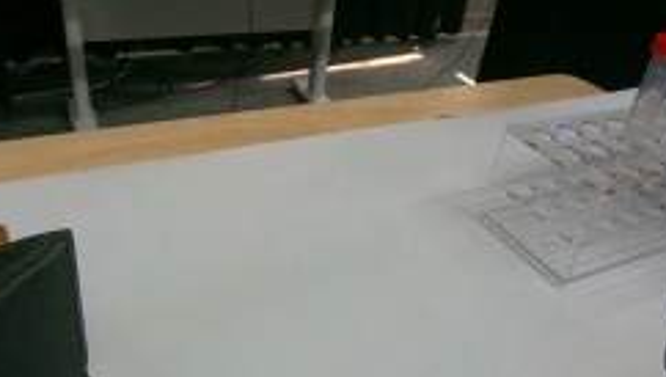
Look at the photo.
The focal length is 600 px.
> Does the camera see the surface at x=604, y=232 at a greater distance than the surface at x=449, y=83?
no
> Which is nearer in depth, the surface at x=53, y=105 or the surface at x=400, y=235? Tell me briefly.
The surface at x=400, y=235.
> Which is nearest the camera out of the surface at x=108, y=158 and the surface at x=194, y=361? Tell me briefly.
The closer one is the surface at x=194, y=361.
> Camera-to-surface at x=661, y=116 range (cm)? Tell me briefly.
41.7 cm.
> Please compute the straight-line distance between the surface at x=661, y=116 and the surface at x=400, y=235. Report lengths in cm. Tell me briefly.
20.0 cm
